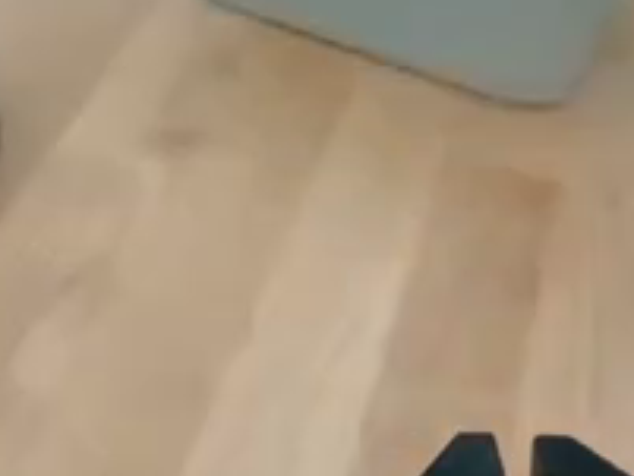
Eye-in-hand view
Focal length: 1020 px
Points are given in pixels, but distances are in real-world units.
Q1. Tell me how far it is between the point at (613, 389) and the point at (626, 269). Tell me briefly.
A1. Around 5.7 centimetres, point to point.

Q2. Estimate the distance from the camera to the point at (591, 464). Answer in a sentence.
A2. Its depth is about 9.4 centimetres.

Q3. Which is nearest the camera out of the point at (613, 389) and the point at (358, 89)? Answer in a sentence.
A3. The nearer one is the point at (613, 389).

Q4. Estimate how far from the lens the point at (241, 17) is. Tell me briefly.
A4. 46.4 centimetres.

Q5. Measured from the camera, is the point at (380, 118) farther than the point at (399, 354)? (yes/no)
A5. Yes.

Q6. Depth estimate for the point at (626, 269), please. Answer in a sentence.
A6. I'd estimate 37.9 centimetres.

